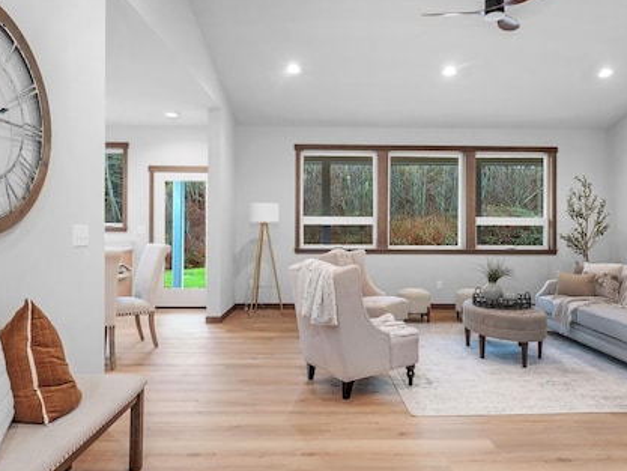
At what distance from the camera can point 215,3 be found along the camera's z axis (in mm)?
4574

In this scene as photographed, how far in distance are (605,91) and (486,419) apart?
502cm

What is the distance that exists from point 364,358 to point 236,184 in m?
4.32

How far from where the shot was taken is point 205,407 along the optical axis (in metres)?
3.30

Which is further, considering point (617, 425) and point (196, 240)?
point (196, 240)

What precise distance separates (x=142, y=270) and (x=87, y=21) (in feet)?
9.32

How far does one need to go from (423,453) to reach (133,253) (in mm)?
5713

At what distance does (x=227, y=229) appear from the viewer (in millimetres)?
6487

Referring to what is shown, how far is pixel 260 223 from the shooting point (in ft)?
22.7

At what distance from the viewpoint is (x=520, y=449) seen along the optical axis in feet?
8.42

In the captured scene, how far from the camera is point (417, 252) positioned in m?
7.03

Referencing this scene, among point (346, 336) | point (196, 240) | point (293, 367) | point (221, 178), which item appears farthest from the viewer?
point (196, 240)

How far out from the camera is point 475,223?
279 inches

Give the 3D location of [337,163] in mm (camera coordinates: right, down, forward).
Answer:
(379, -1105, 7254)

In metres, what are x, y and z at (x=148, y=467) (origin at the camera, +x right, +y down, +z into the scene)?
(-0.83, 1.17, 2.48)

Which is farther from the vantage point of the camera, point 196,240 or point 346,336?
point 196,240

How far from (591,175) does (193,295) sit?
20.6 ft

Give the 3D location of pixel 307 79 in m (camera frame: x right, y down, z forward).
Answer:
(-0.06, -1.94, 5.89)

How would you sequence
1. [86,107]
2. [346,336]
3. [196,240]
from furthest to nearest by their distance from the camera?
[196,240], [346,336], [86,107]

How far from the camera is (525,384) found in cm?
362

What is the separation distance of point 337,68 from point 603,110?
3.84 metres

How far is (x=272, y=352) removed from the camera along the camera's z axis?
4690 millimetres

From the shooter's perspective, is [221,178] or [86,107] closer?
[86,107]
